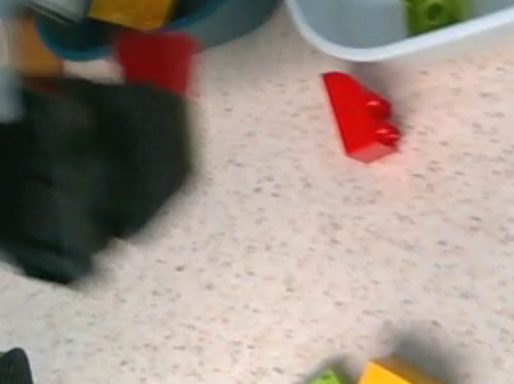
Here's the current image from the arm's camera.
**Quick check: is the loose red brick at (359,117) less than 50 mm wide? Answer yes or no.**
Yes

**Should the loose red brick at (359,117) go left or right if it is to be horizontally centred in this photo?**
left

